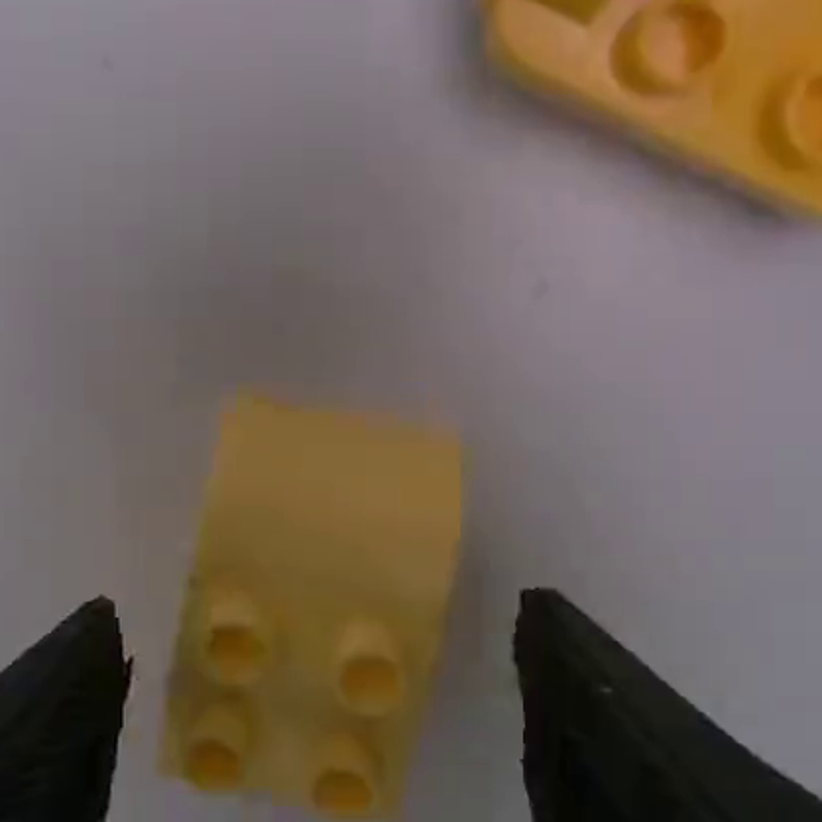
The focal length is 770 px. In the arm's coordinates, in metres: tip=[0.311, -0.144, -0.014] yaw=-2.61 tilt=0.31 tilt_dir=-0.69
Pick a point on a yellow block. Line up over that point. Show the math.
Yellow block: at (321, 537)
Where the gripper would land: (323, 636)
Gap right in the image ≈ 0.000 m
Gap up in the image ≈ 0.014 m
Image right, in the arm's axes = (cos(yaw), sin(yaw)) = (cos(-2.61), sin(-2.61)) = (-0.862, -0.507)
Image up, in the arm's axes = (-sin(yaw), cos(yaw)) = (0.507, -0.862)
Move = gap right * image right + gap up * image up = 0.000 * (-0.862, -0.507) + 0.014 * (0.507, -0.862) = (0.007, -0.012) m
New position = tip + move = (0.311, -0.144) + (0.007, -0.012) = (0.318, -0.156) m
Length of the move = sqrt(0.007^2 + (-0.012)^2) = 0.014 m
Lined up before moving (within 0.02 m)? 0.014 < 0.02, so yes
